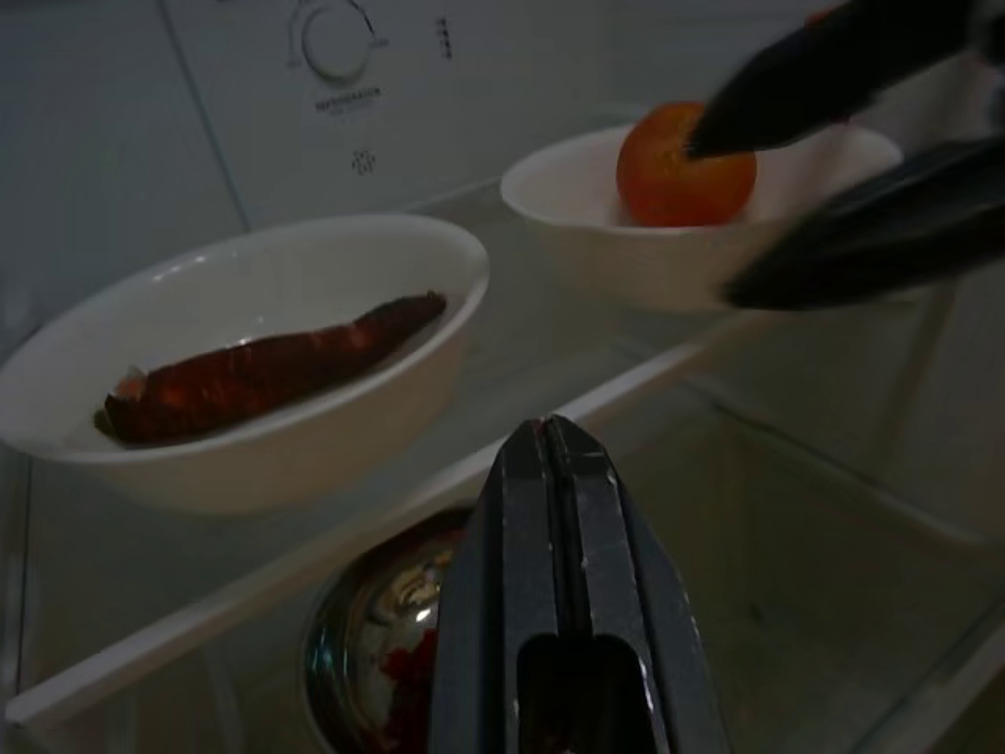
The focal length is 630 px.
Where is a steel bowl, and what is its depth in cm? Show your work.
Pixel: (379, 608)
Endpoints: (319, 603), (421, 638)
Span in pixels = √((421 - 319)² + (638 - 603)²) = 108 px
Real span ≈ 6.7 cm
Depth = focal length × real span / span in pixels = 630 × 6.7 / 108 = 39.1 cm
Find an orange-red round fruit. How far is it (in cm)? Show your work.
Pixel: (668, 189)
Endpoints: (617, 164), (756, 164)
Span in pixels = 756 - 617 = 139 px
Real span ≈ 6.3 cm
Depth = focal length × real span / span in pixels = 630 × 6.3 / 139 = 28.6 cm
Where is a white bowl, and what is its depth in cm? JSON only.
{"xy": [308, 275], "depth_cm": 27.7}
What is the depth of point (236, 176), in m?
0.39
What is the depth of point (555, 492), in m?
0.08
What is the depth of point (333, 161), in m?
0.42
